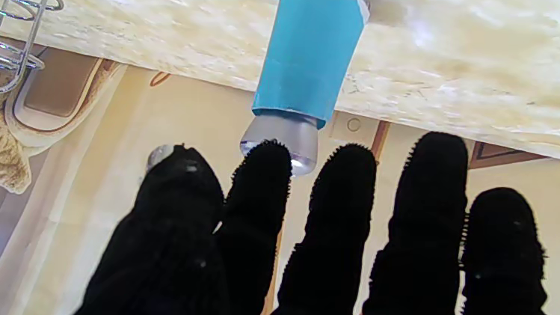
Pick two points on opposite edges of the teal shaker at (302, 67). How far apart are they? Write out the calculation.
Actual size: about 3.8 cm
Edges: (265, 54), (343, 82)
Size in the image = sqrt((343 - 265)^2 + (82 - 54)^2) = 83 px
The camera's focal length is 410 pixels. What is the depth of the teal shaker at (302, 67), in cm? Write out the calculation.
Distance = focal length * actual size / size in the image = 410 * 3.8 / 83 = 18.8 cm
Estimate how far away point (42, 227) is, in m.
0.50
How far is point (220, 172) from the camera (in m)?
0.46
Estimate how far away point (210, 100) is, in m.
0.48
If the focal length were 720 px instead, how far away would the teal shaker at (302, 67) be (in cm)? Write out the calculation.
Distance = focal length * actual size / size in the image = 720 * 3.8 / 83 = 33.0 cm
